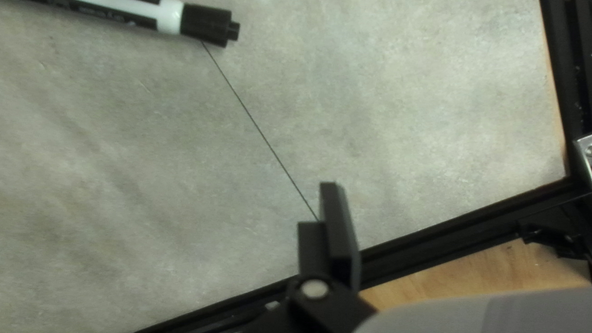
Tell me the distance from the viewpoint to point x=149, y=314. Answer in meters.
The camera is 0.356 m from point x=149, y=314.

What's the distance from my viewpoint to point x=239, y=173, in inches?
The depth is 11.3 in.

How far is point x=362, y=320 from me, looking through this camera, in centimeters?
Point x=362, y=320 sits about 8.4 cm away.

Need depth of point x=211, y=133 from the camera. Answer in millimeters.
Approximately 271 mm.

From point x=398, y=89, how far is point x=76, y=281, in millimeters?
roughly 255 mm

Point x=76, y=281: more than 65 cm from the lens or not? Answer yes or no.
no

